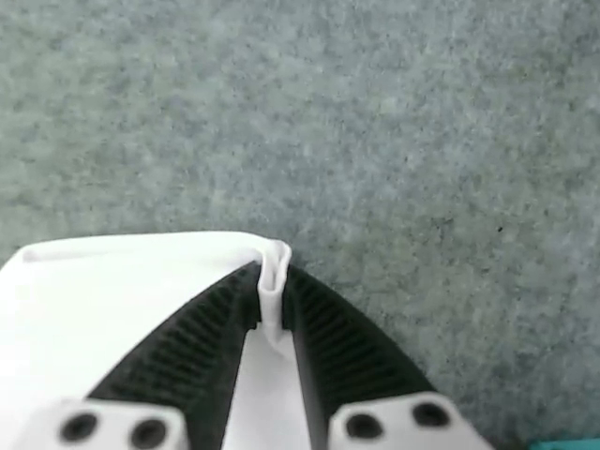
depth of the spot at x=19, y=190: 12 centimetres
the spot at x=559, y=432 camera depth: 13 centimetres
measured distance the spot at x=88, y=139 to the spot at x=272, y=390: 9 centimetres
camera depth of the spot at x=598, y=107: 13 centimetres
